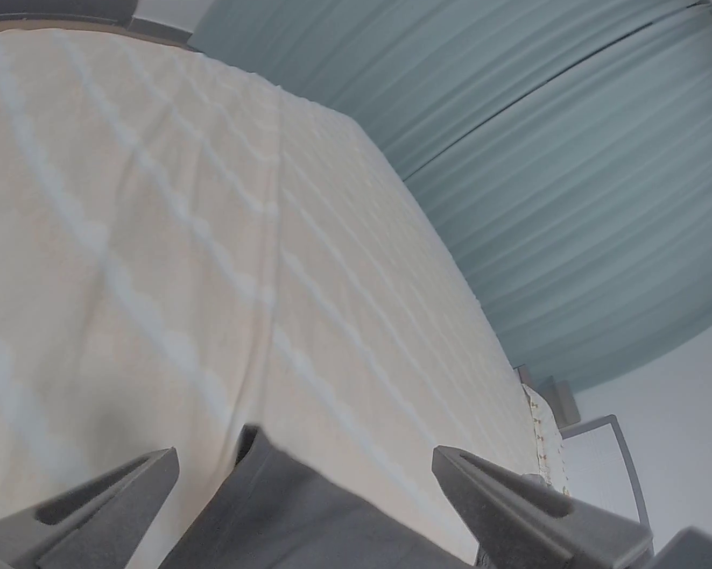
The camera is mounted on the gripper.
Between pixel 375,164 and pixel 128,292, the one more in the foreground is pixel 128,292.
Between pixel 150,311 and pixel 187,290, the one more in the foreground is pixel 150,311.
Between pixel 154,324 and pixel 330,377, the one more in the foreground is pixel 154,324.
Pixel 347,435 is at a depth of 201mm.
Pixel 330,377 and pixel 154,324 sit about 140mm from each other.
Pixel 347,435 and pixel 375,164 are 840mm apart.
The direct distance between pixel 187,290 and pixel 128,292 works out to 37mm.
